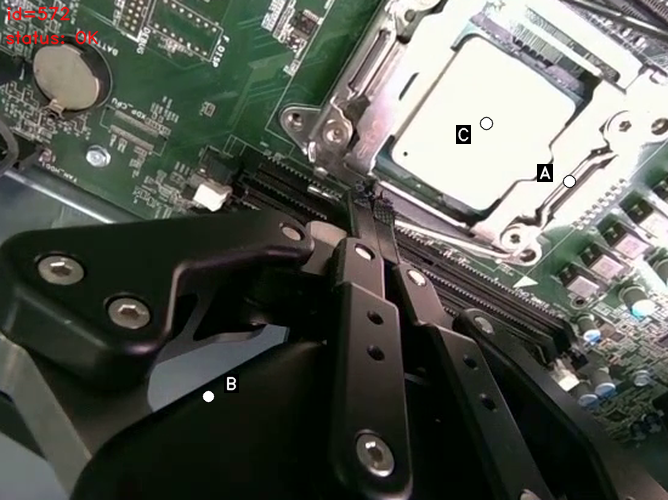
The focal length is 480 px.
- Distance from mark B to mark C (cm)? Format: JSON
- {"answer_cm": 11.0}
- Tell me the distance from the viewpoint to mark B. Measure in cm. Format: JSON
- {"answer_cm": 7.0}
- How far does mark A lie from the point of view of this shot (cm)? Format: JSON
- {"answer_cm": 15.1}
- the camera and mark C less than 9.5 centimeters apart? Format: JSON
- {"answer": false}
